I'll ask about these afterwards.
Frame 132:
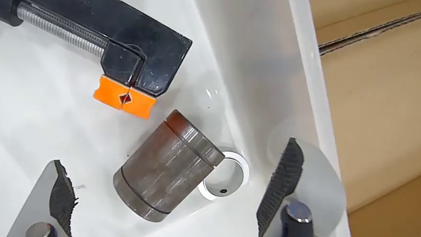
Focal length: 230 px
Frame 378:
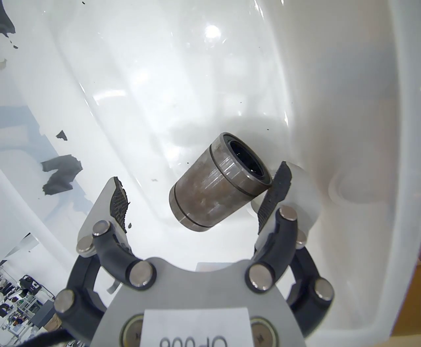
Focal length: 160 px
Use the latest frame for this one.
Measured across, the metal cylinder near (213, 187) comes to 0.047 m.
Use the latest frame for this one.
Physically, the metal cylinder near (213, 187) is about 0.081 m in length.
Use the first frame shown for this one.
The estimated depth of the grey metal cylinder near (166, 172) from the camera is 0.153 m.
